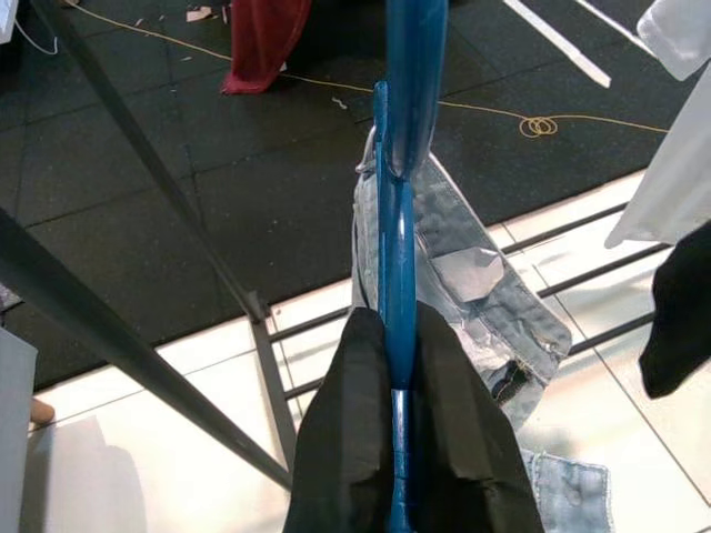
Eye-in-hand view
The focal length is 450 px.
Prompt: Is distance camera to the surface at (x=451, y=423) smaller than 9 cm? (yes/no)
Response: yes

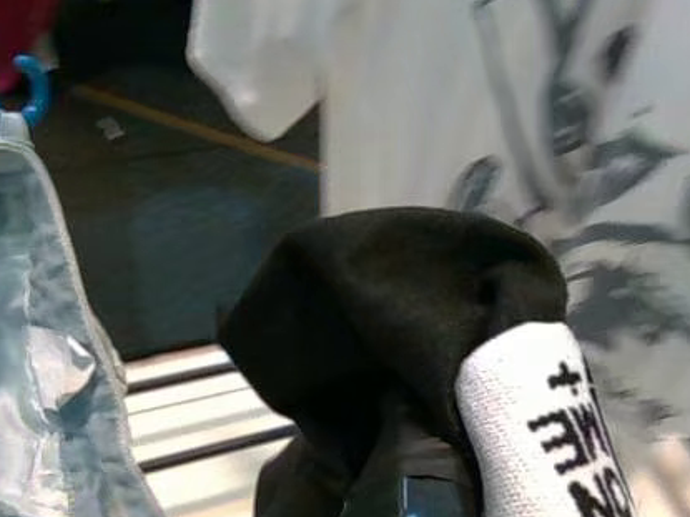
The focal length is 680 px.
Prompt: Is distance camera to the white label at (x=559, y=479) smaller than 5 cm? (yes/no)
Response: no

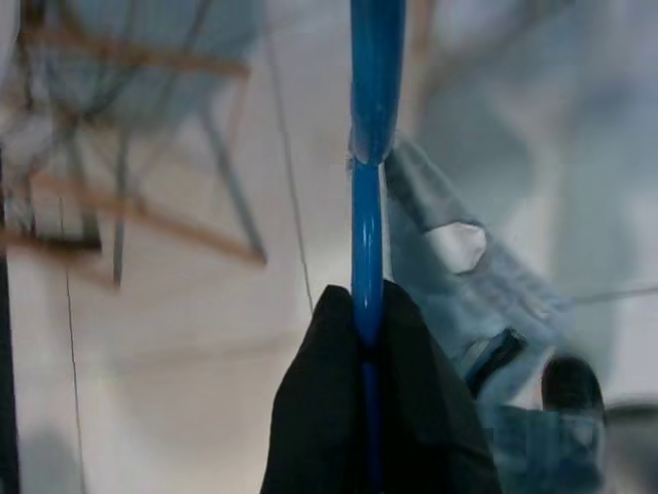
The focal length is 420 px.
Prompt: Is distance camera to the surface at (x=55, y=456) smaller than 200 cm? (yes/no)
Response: yes

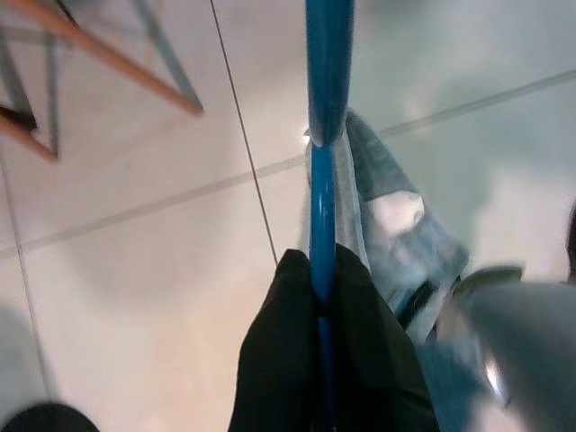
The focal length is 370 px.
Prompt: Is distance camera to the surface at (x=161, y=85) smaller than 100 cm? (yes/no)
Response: yes

